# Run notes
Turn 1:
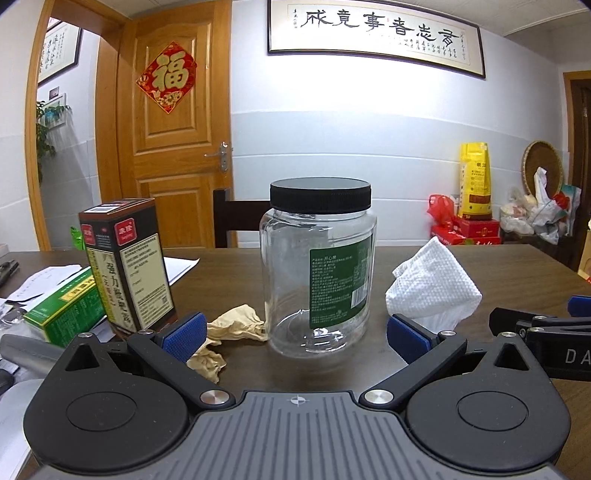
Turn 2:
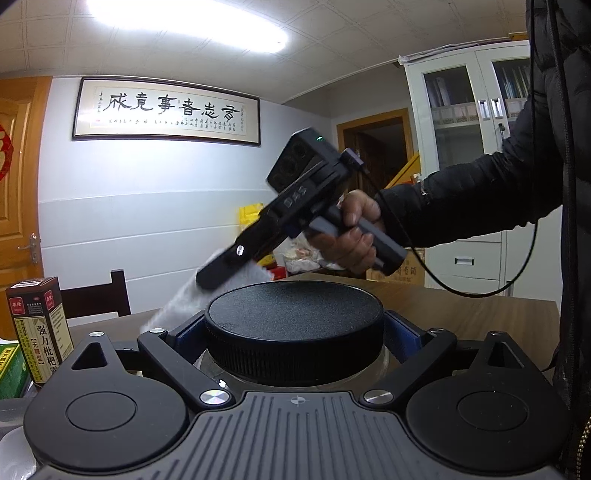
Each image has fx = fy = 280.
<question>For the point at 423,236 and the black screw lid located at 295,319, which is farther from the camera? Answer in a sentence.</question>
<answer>Given the point at 423,236 and the black screw lid located at 295,319, the farther one from the lens is the point at 423,236.</answer>
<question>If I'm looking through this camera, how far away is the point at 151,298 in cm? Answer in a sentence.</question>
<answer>From the look of it, the point at 151,298 is 180.9 centimeters from the camera.</answer>
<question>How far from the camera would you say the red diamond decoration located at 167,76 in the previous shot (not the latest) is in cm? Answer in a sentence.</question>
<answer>Relative to the camera, the red diamond decoration located at 167,76 in the previous shot (not the latest) sits at a depth of 145.7 centimeters.</answer>
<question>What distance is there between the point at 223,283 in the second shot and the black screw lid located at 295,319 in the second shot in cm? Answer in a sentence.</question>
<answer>The Euclidean distance from the point at 223,283 in the second shot to the black screw lid located at 295,319 in the second shot measures 11.1 centimeters.</answer>
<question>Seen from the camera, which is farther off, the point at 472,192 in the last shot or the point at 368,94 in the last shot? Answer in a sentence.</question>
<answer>In terms of distance to the camera, between the point at 472,192 in the last shot and the point at 368,94 in the last shot the larger belongs to the point at 368,94 in the last shot.</answer>
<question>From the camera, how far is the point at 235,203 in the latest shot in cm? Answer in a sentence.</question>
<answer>The camera sees the point at 235,203 in the latest shot at a depth of 232.0 centimeters.</answer>
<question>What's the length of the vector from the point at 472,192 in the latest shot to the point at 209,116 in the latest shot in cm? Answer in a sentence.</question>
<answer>As the crow flies, the point at 472,192 in the latest shot to the point at 209,116 in the latest shot is 225.2 centimeters.</answer>
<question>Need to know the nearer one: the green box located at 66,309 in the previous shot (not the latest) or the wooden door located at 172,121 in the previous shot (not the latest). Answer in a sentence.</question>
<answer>Of the wooden door located at 172,121 in the previous shot (not the latest) and the green box located at 66,309 in the previous shot (not the latest), the one nearer the lens is the green box.</answer>
